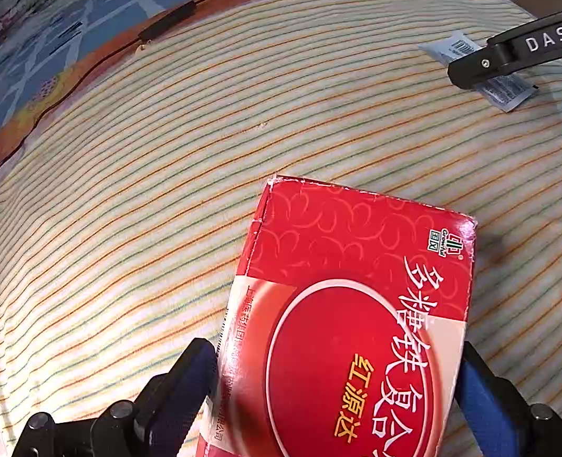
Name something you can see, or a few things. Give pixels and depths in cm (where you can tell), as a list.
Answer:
- packet [499,82]
- red medicine box [341,382]: 8.5 cm
- striped blanket [115,218]: 16.9 cm

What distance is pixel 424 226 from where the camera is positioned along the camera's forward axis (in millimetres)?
98

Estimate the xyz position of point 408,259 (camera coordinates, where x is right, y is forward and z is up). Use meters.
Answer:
(0.040, 0.095, -0.009)

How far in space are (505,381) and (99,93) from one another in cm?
30.9

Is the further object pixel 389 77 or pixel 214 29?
pixel 214 29

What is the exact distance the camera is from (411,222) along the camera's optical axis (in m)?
0.10

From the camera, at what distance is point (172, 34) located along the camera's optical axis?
234mm

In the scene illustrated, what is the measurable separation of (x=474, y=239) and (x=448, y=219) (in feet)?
0.04

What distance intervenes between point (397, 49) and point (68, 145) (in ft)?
0.84

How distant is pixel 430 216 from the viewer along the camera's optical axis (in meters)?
0.10

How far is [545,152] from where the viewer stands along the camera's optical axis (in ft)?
0.48

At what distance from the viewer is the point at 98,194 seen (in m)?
0.18

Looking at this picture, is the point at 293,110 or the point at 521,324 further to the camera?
the point at 293,110

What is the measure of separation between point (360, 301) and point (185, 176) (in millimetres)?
121

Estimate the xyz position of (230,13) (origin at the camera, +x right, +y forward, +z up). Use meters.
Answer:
(-0.050, 0.236, 0.187)

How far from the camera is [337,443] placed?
7.7 cm

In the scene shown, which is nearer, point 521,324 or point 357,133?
point 521,324

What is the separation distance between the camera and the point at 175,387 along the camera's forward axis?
78mm
